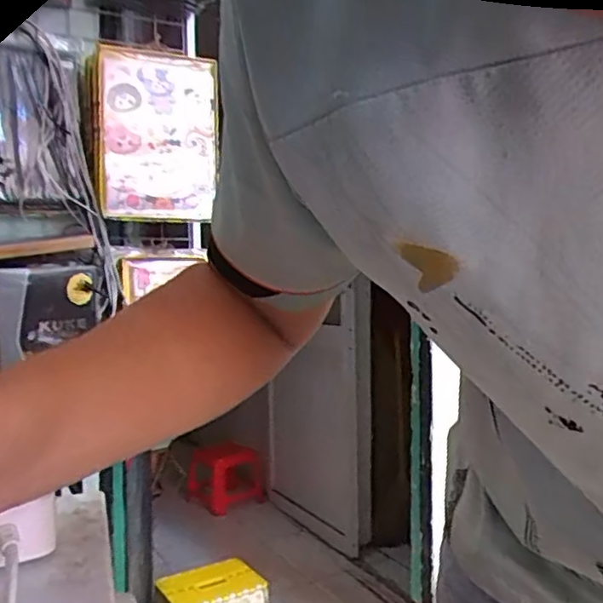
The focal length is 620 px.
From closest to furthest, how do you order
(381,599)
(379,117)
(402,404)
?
1. (379,117)
2. (381,599)
3. (402,404)

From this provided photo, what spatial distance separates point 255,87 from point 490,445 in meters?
0.276

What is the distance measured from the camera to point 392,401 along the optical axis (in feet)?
7.916

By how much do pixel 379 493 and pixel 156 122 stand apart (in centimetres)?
177.1

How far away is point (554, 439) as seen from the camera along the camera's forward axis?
257 mm

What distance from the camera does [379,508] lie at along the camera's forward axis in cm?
233.2

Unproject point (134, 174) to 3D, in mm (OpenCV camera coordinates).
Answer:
(-266, -203, 982)

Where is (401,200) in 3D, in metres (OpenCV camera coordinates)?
(0.039, -0.039, 0.238)

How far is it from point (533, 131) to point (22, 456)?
0.240m

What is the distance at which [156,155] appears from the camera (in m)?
0.987

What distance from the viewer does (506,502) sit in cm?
38.6

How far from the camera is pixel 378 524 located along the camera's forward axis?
7.573 feet

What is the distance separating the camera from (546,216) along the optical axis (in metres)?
0.217

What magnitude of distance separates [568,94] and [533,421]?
5.13 inches

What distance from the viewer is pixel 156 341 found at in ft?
1.132

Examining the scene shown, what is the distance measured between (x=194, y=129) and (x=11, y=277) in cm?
36.5

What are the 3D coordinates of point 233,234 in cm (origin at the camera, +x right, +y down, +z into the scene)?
(-4.0, -3.9, 36.3)

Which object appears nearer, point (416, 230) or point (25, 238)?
point (416, 230)

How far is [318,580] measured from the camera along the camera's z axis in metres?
2.140

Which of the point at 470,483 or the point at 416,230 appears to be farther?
the point at 470,483

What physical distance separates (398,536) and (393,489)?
16.9 cm

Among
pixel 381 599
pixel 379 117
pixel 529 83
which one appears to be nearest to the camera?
pixel 529 83

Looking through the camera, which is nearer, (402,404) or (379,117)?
(379,117)
